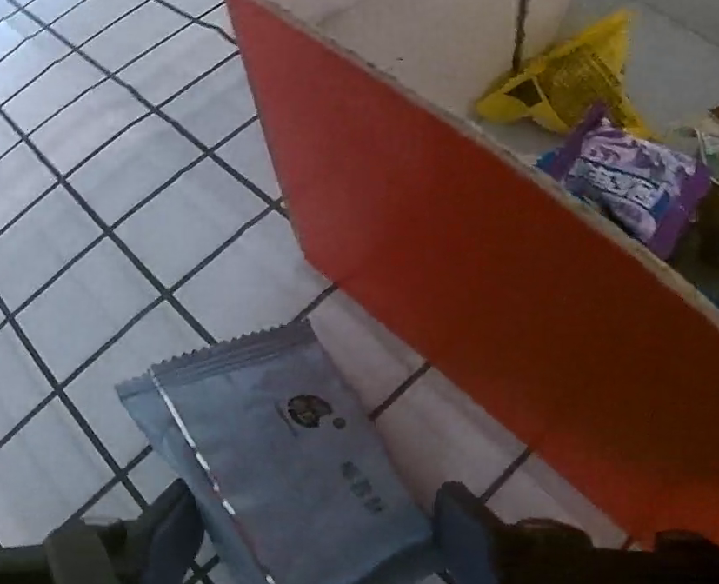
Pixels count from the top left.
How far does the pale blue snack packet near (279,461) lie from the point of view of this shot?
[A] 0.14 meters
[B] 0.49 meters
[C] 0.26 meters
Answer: [A]
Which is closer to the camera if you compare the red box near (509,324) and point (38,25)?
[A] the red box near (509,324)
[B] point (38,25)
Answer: [A]
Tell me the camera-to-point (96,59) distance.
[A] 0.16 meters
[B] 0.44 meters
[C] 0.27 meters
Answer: [C]
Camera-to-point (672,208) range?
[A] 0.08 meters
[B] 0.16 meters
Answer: [B]
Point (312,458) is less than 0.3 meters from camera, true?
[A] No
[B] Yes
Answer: [B]
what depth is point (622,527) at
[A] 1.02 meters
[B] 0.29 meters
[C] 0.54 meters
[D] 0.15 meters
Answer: [D]
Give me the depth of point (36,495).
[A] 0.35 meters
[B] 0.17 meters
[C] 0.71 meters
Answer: [B]
